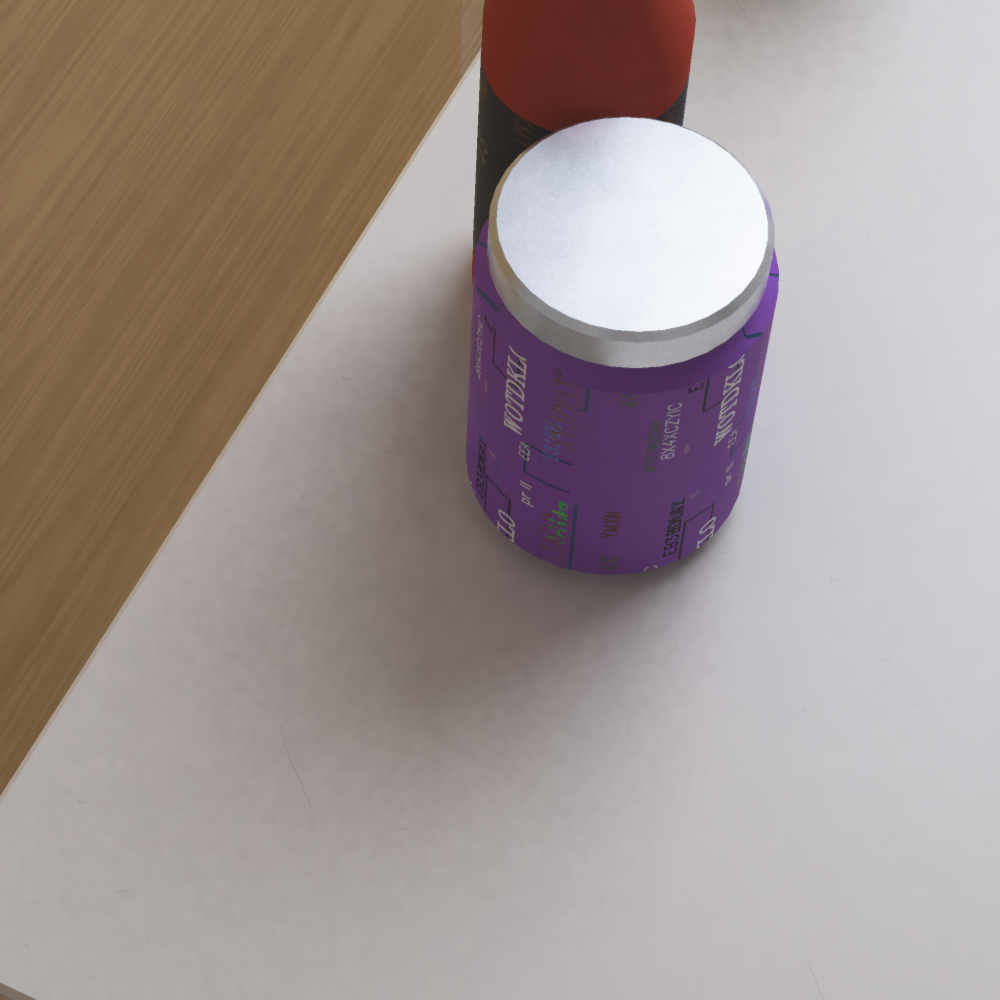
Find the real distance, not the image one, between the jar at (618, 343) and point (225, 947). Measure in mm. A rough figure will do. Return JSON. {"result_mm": 188}
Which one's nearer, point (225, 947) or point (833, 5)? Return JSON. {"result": "point (225, 947)"}
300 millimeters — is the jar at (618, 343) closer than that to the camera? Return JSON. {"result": false}
